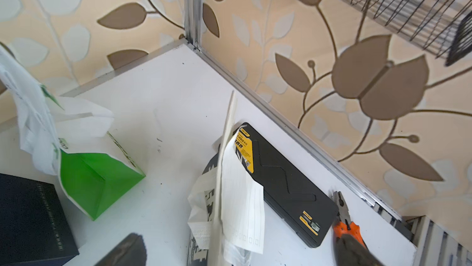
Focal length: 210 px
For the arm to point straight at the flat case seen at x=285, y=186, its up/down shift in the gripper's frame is 18.8 cm down.
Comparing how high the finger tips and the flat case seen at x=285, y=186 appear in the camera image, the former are lower.
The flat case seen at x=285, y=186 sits 32.1 cm from the gripper's fingertips.
